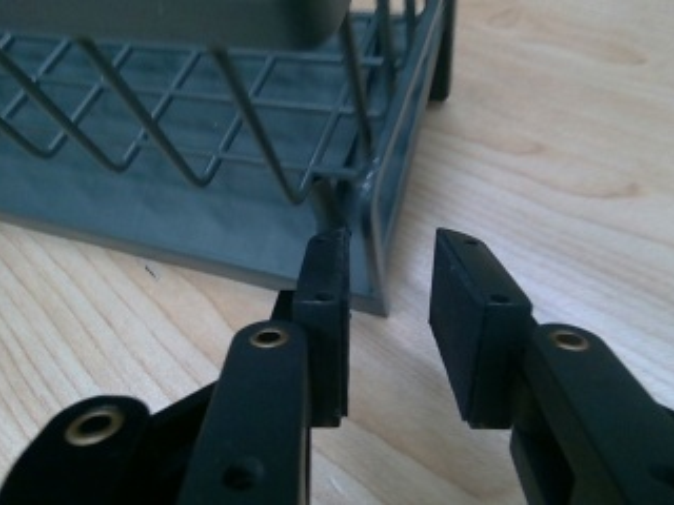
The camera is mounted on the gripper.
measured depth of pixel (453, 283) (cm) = 8.8
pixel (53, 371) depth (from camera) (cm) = 15.5
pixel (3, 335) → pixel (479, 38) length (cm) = 21.6
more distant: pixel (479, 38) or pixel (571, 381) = pixel (479, 38)
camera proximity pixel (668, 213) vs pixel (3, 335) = pixel (668, 213)
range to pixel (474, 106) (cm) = 17.4
